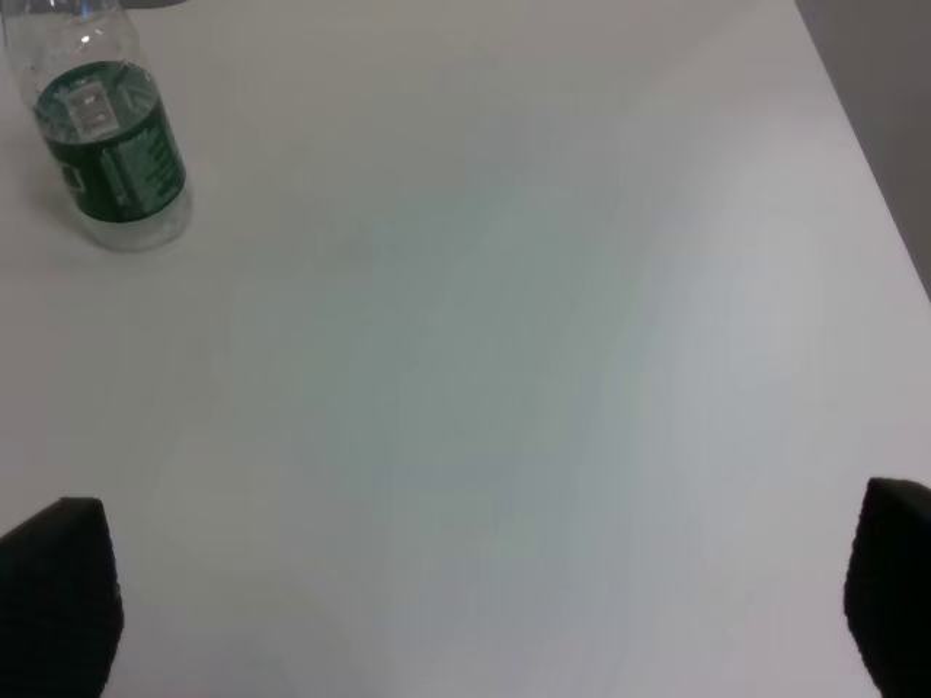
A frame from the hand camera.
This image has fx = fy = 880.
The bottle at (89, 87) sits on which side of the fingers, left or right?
Left.
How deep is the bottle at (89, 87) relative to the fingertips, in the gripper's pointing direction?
Still 28.5 cm.
